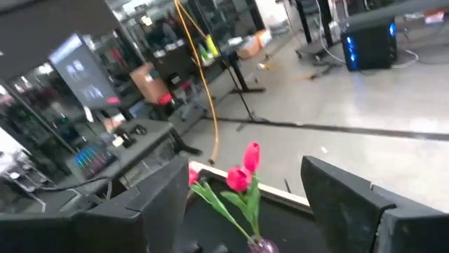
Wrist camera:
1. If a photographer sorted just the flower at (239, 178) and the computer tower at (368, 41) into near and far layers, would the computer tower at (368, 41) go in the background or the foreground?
the background
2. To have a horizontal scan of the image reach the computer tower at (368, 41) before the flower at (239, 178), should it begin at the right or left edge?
right
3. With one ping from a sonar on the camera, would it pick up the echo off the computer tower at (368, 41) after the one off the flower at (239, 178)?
yes
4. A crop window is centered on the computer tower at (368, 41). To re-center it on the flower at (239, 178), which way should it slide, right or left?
left
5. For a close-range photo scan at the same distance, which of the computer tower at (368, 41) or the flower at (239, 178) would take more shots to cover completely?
the computer tower
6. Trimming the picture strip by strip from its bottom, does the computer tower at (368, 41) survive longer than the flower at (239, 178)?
yes
